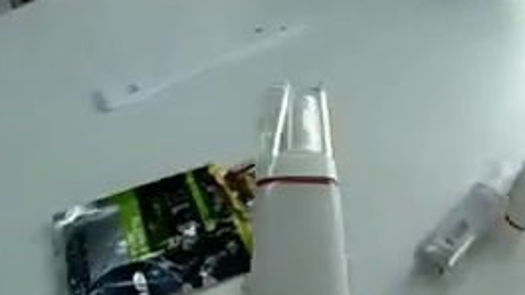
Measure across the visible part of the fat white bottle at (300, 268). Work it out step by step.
Physical size ≈ 2.5 cm
Endpoints: (253, 270), (346, 267)
Apparent size = sqrt((346 - 253)^2 + (270 - 267)^2) = 93 px
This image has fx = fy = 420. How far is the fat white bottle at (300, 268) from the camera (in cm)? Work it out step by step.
Distance = focal length * physical size / apparent size = 420 * 2.5 / 93 = 11.3 cm
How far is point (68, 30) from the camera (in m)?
0.651
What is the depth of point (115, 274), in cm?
28.3
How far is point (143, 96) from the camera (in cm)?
46.9
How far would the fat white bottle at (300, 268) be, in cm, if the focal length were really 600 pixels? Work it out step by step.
Distance = focal length * physical size / apparent size = 600 * 2.5 / 93 = 16.1 cm
